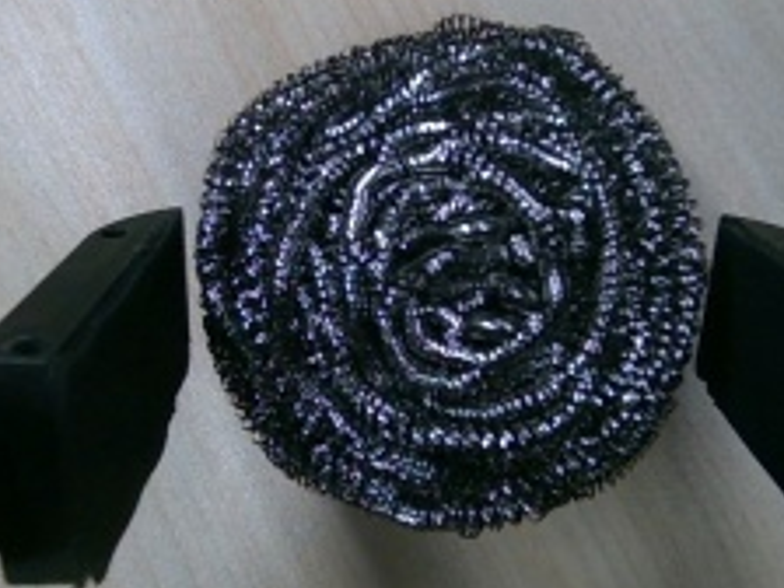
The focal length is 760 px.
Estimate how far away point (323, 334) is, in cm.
8.0
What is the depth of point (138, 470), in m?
0.078
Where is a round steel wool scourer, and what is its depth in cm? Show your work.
Location: (449, 257)
Opposite edges: (213, 357), (690, 204)
Apparent size = √((690 − 213)² + (357 − 204)²) = 501 px
Actual size ≈ 5.5 cm
Depth = focal length × actual size ÷ apparent size = 760 × 5.5 ÷ 501 = 8.3 cm
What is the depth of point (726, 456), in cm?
11.2
